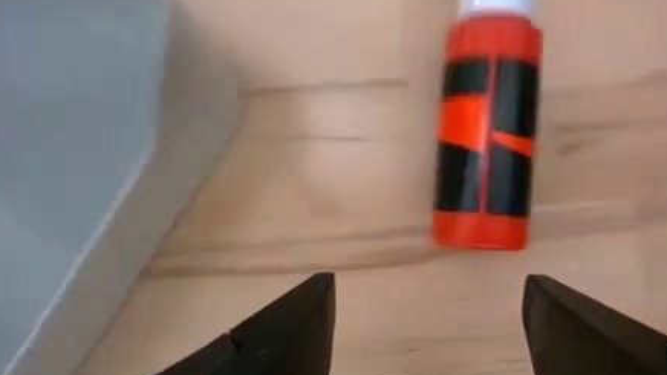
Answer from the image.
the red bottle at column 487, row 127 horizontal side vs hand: right
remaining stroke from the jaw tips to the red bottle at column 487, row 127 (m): 0.062
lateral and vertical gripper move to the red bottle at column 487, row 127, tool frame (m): right 0.022; up 0.024
